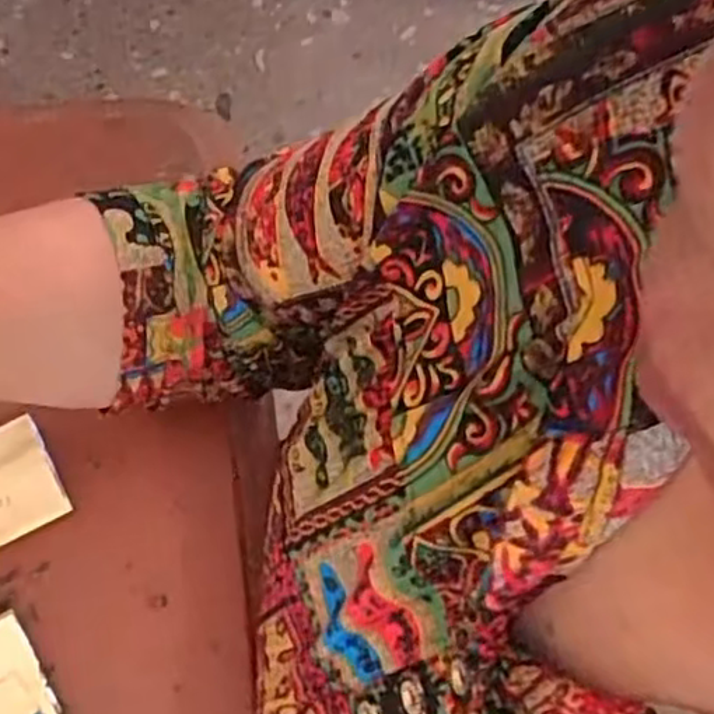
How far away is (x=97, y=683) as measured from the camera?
39.4 cm

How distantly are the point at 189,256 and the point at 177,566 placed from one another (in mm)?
156

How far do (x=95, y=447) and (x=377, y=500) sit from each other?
0.19 m

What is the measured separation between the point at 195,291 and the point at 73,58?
46.30 inches

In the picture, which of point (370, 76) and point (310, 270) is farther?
point (370, 76)

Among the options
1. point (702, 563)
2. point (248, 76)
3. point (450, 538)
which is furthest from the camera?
point (248, 76)

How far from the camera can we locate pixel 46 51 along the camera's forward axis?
4.532ft

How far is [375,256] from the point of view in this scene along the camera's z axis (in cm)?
29.0

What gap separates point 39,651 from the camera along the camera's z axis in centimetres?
39.3

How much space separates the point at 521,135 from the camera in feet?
0.81

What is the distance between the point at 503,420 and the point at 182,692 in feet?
0.77

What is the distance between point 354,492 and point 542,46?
15.3 cm

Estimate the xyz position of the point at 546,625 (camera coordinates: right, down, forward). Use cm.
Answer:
(5.0, 7.1, 23.8)

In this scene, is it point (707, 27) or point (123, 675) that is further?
point (123, 675)

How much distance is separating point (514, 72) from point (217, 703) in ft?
1.00

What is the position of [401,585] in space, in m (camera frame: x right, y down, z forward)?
(0.013, 0.071, 0.273)

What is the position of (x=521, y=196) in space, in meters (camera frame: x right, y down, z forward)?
(0.047, -0.046, 0.251)

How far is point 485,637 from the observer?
25.0cm

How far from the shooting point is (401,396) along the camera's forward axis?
0.933 feet

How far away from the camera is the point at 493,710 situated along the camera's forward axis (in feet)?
0.80

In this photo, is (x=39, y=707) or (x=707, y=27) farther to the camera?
(x=39, y=707)

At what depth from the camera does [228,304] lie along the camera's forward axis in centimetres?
36.4

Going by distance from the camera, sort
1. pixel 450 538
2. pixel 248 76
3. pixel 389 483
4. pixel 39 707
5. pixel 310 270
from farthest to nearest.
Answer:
1. pixel 248 76
2. pixel 39 707
3. pixel 310 270
4. pixel 389 483
5. pixel 450 538
